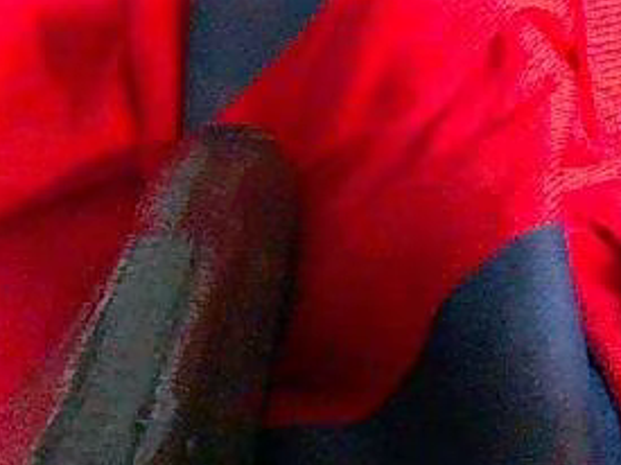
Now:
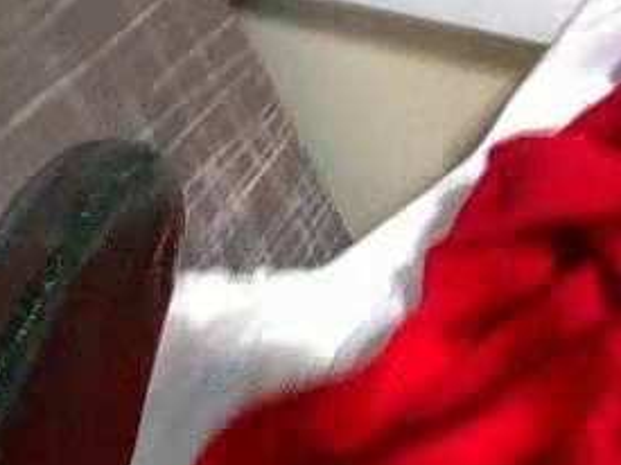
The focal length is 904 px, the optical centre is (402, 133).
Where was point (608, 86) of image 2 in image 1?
out of view
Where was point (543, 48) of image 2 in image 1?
out of view
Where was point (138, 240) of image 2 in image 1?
on the gripper
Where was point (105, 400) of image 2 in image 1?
on the gripper
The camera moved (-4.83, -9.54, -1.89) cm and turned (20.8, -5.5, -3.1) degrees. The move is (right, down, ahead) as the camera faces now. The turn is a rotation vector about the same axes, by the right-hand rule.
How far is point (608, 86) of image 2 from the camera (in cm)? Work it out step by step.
In image 1: out of view, so can't triangulate
Depth by eye ~ 26.6 cm
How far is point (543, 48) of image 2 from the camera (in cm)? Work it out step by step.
In image 1: out of view, so can't triangulate
Depth by eye ~ 32.0 cm
